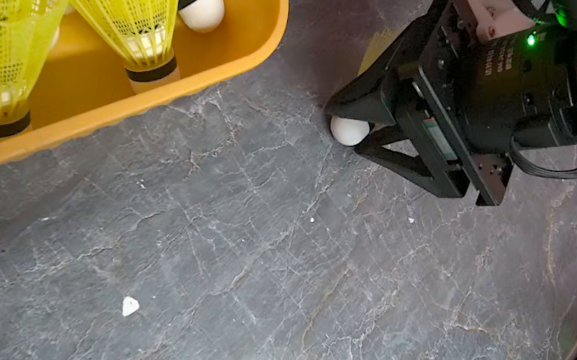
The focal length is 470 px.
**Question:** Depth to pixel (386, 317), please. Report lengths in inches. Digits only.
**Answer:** 13.0

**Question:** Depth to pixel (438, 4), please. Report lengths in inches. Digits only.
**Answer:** 10.1

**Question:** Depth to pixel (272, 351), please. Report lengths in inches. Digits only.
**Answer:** 10.8

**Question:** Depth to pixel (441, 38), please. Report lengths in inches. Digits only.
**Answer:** 9.6

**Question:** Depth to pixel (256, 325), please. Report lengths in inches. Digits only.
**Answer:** 10.8

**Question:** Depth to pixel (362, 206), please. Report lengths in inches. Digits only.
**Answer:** 13.3

